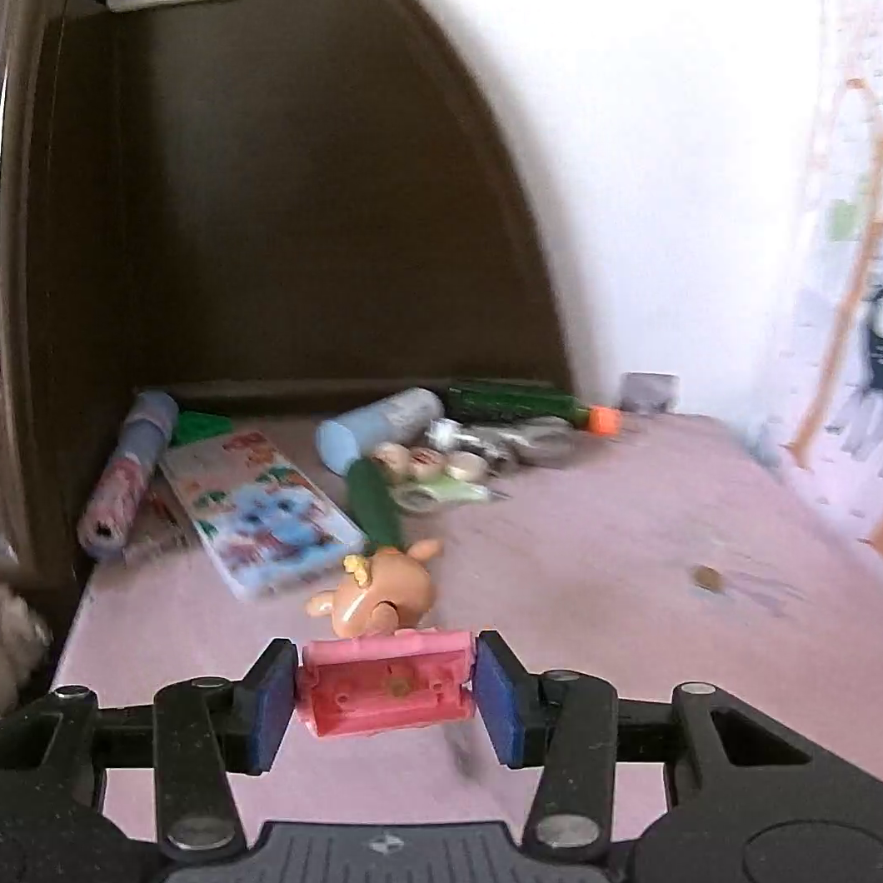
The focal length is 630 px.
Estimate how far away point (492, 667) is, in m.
0.117
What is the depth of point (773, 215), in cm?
41.6
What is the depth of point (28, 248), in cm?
23.2
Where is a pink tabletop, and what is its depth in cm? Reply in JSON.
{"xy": [600, 545], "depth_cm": 33.9}
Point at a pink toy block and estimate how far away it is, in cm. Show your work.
Pixel: (386, 682)
Edges: (380, 636), (393, 730)
Size in the image = √((393 - 380)² + (730 - 636)²) = 95 px
Real size ≈ 2.1 cm
Depth = focal length × real size / size in the image = 630 × 2.1 / 95 = 13.9 cm
